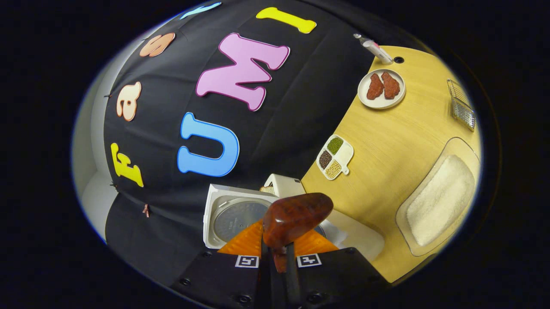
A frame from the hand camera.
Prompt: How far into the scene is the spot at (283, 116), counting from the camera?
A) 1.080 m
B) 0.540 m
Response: B

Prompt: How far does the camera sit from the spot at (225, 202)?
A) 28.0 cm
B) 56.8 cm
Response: A

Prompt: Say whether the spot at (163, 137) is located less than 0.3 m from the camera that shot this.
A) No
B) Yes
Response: A

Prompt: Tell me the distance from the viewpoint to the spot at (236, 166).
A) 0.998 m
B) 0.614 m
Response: B

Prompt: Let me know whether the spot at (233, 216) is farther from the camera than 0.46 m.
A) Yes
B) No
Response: B

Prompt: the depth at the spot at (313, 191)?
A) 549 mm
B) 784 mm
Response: A

